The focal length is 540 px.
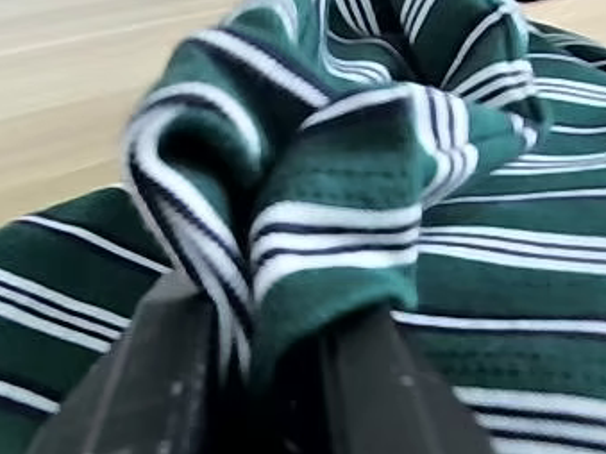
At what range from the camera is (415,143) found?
0.08 meters

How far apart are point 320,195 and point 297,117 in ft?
0.05

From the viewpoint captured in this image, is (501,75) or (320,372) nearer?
(320,372)

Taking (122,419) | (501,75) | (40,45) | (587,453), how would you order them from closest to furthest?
(122,419) < (587,453) < (501,75) < (40,45)

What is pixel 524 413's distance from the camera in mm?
92

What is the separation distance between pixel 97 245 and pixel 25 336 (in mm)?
24

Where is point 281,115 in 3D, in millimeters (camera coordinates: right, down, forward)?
(-3, -17, 82)

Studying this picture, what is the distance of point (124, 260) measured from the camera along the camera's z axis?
11.9 centimetres

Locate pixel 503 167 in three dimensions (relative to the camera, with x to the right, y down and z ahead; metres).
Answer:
(0.047, -0.014, 0.133)

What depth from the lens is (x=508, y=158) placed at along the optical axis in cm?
13.4

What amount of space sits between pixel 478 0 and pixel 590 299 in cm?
7.9

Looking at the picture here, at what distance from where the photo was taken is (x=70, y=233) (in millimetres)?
122

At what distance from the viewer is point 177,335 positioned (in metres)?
0.07

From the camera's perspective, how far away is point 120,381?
0.06 metres

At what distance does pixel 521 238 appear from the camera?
0.11 m

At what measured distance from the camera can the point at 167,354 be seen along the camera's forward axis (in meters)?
0.06

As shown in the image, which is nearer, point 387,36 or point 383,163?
point 383,163

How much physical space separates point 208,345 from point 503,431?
0.175 feet

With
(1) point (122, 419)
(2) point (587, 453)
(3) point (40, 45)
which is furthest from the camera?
(3) point (40, 45)

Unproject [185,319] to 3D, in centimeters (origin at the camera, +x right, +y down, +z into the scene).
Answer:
(-1.5, 1.2, 6.8)

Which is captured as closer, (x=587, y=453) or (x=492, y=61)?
(x=587, y=453)

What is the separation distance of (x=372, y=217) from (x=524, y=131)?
8.4 centimetres
